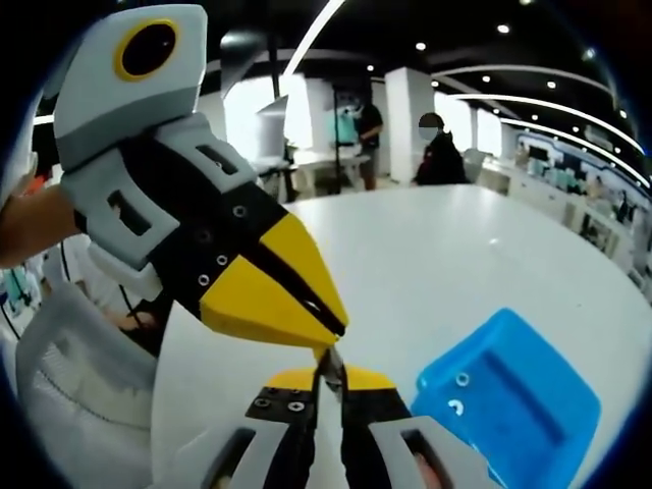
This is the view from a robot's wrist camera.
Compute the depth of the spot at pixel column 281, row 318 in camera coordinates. 68 millimeters
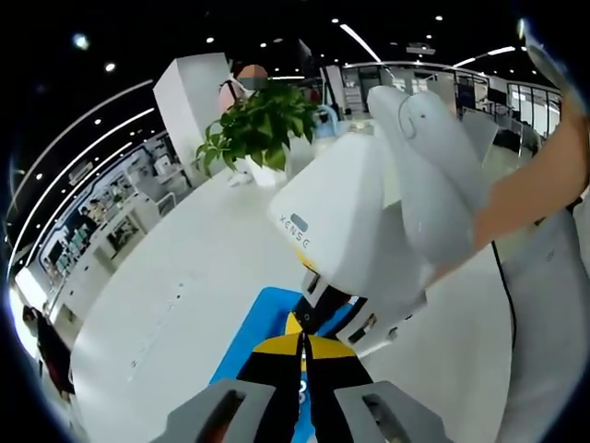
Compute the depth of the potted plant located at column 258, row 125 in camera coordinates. 425 millimeters
